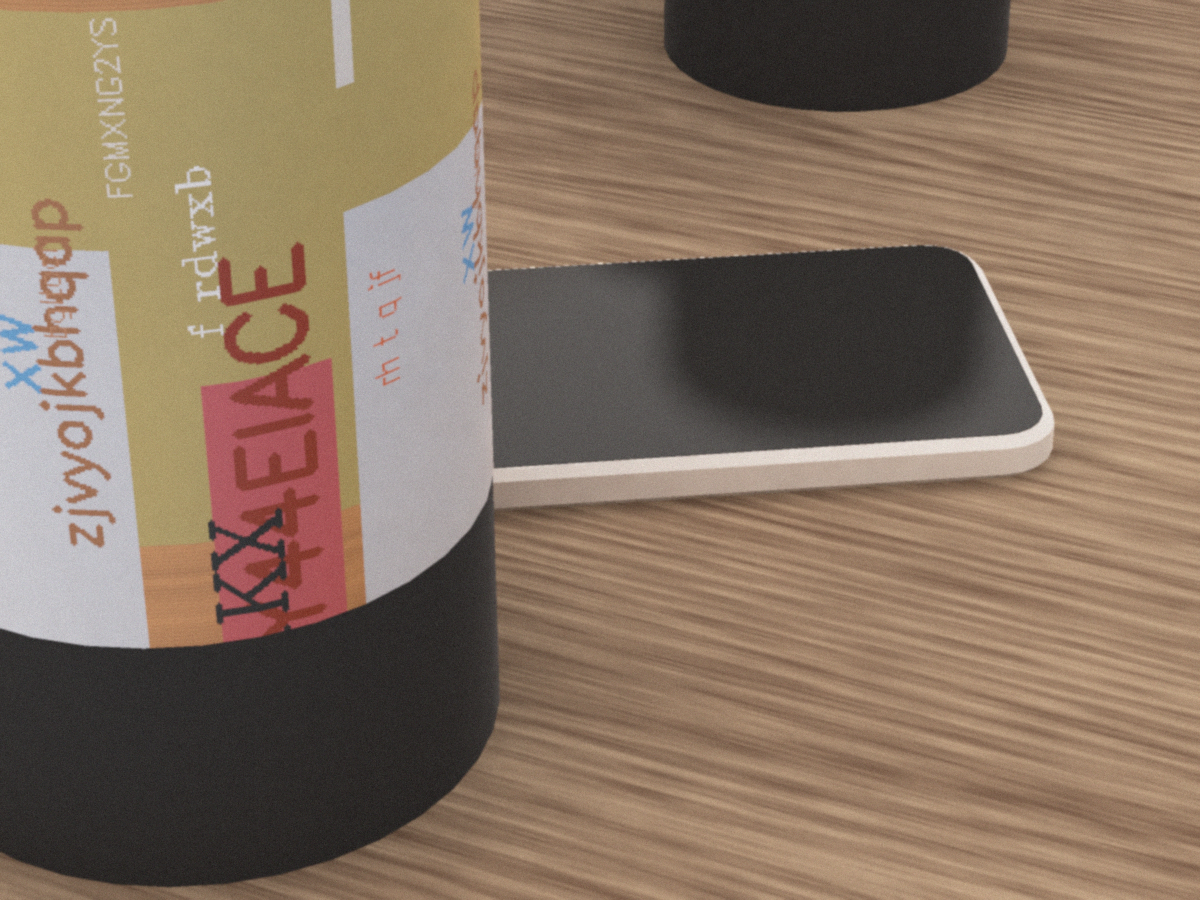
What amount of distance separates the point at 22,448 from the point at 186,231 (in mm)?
39

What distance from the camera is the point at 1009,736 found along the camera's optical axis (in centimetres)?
43.4

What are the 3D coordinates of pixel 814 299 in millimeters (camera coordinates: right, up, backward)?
(39, 27, -535)

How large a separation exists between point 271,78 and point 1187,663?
18.0 centimetres

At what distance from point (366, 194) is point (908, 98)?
281mm

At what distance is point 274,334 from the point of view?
36.7 centimetres

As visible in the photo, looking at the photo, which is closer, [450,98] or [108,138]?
[108,138]

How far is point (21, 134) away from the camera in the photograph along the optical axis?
0.349 metres

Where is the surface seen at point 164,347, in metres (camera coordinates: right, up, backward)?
(-0.054, 0.013, -0.363)

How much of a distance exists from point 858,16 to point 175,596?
0.916 feet

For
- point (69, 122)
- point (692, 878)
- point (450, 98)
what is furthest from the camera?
point (692, 878)

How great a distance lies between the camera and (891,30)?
61.7 cm

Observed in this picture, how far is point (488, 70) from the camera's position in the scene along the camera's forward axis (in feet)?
2.119

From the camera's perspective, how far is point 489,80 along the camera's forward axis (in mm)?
641

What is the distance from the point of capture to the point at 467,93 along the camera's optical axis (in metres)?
0.382

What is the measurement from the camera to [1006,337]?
52.2 cm

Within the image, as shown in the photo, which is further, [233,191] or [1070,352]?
[1070,352]

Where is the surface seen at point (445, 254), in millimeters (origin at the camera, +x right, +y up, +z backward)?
(-20, 25, -384)

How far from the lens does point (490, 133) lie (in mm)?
618

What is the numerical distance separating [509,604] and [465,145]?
0.104m

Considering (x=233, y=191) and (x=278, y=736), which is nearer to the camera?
(x=233, y=191)

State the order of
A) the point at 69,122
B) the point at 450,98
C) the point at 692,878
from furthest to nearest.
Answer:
the point at 692,878, the point at 450,98, the point at 69,122
